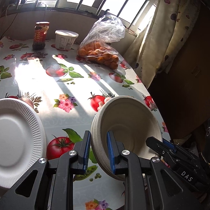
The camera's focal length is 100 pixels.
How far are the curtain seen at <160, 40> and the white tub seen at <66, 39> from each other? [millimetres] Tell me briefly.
That's roughly 555 millimeters.
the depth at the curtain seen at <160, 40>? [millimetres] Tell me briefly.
That's 468 millimeters.
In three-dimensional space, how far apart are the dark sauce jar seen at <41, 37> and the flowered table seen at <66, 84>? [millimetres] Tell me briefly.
Roughly 284 millimeters.
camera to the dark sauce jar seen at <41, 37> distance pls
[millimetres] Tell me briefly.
The depth is 288 millimeters.
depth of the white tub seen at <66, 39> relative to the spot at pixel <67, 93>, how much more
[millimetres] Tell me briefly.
107 millimeters farther.
